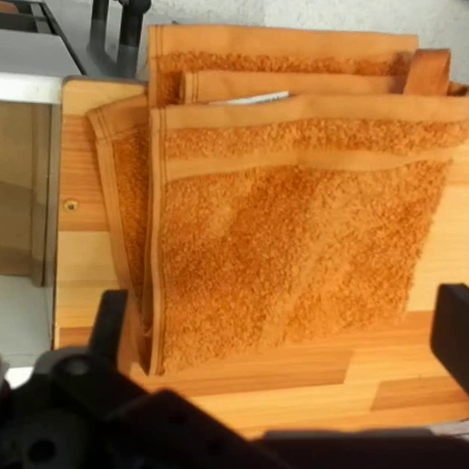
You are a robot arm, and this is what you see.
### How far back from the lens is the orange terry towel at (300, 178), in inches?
12 in.

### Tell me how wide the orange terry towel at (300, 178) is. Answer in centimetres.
17 cm.

